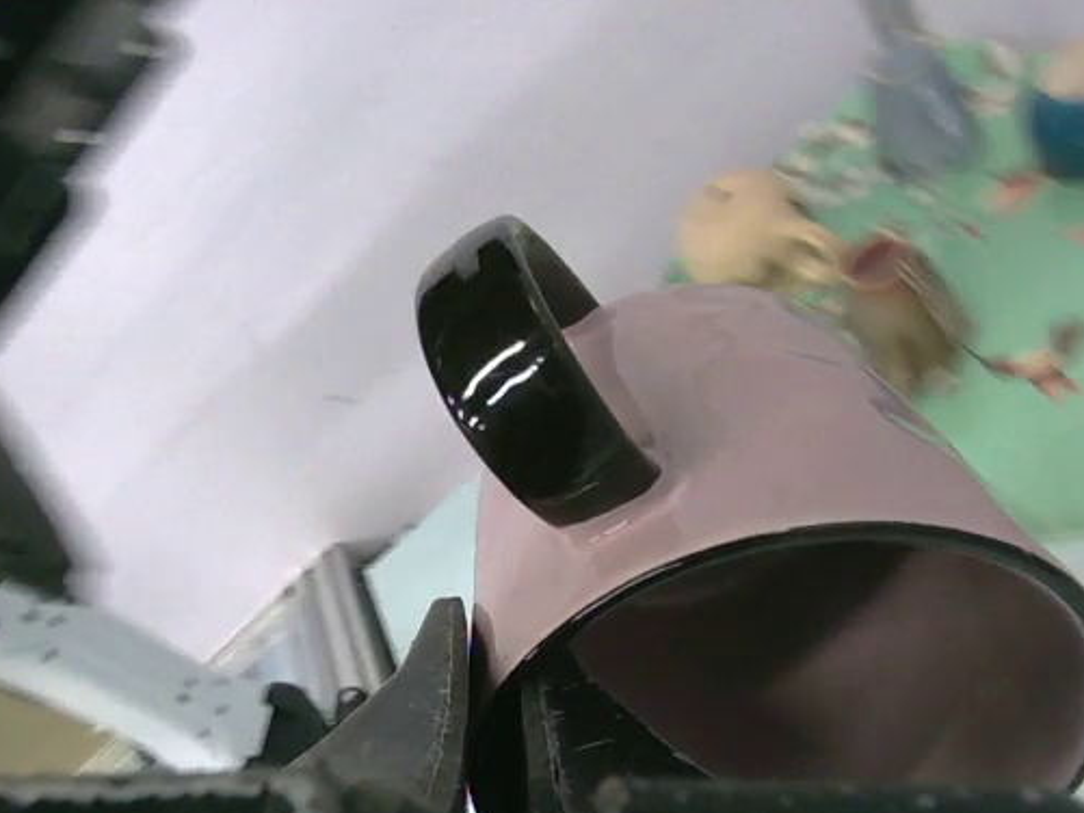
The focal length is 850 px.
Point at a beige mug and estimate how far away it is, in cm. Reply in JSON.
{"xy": [747, 234], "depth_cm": 61.7}
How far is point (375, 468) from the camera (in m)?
0.861
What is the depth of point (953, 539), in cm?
9.8
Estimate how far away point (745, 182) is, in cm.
62.7
